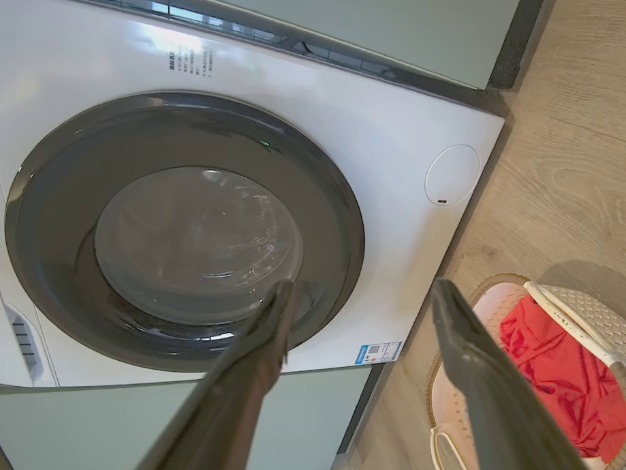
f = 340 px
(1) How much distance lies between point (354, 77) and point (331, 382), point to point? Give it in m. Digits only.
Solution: 0.691
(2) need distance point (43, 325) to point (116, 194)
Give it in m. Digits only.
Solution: 0.259
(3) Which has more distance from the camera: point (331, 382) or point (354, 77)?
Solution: point (331, 382)
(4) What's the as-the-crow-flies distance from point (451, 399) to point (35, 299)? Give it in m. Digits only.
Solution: 0.620
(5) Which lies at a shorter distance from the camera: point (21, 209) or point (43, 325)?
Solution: point (21, 209)
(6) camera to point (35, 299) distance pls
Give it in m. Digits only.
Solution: 0.502
